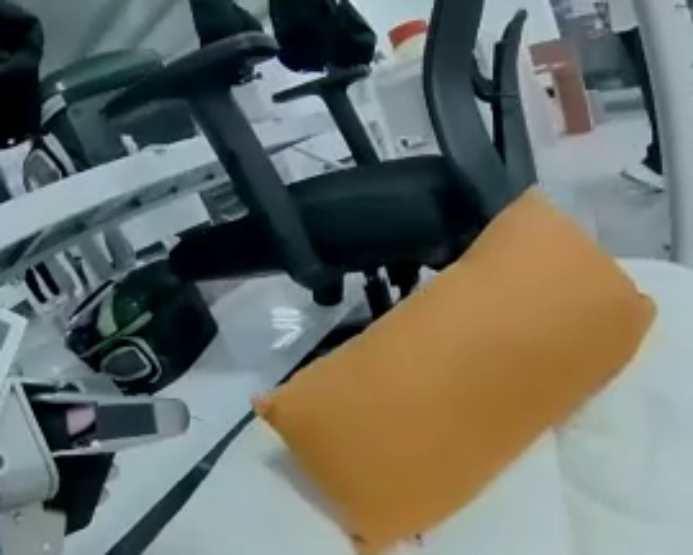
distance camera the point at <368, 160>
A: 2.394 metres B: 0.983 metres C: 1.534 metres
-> B: 0.983 metres
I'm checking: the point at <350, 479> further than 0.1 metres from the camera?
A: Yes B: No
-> A: Yes
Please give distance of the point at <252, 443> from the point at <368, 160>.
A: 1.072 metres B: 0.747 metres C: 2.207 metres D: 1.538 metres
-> B: 0.747 metres
